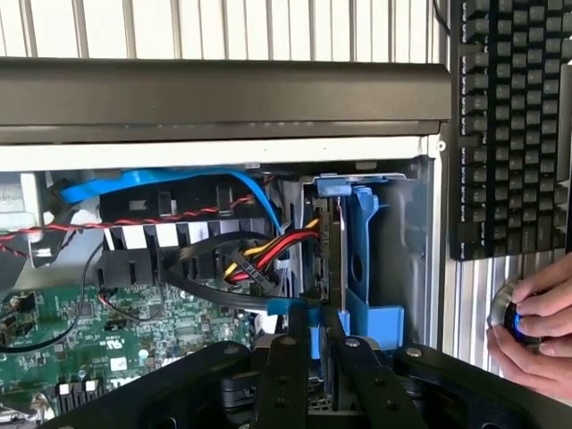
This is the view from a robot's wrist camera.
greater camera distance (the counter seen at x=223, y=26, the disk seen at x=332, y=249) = the counter
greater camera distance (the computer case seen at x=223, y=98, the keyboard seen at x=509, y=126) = the keyboard
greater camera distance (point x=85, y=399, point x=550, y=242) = point x=550, y=242
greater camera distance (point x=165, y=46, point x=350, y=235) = point x=165, y=46
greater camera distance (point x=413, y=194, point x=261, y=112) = point x=413, y=194
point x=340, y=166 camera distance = 19 centimeters
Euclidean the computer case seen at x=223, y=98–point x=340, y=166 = 7 centimeters
